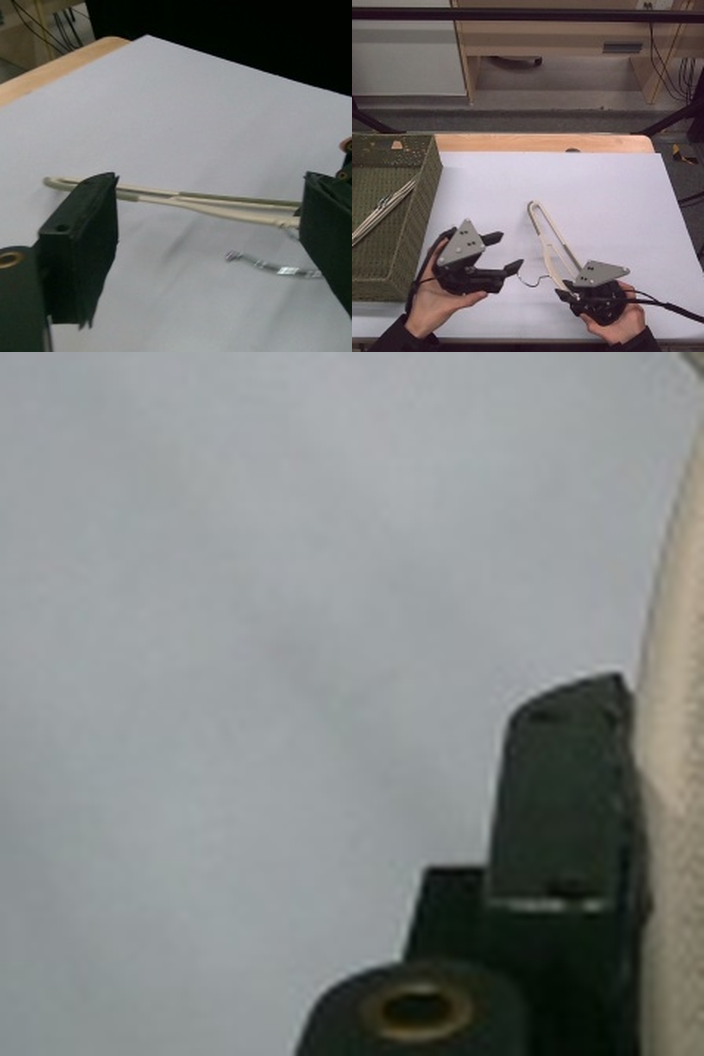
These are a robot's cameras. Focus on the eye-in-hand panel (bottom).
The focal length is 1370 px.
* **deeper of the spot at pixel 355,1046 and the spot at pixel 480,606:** spot at pixel 480,606
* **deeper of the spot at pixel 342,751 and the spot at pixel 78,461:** spot at pixel 78,461
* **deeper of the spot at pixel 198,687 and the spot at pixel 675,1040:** spot at pixel 198,687
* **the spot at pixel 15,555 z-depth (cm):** 20.7
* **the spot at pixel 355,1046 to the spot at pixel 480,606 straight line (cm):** 12.8
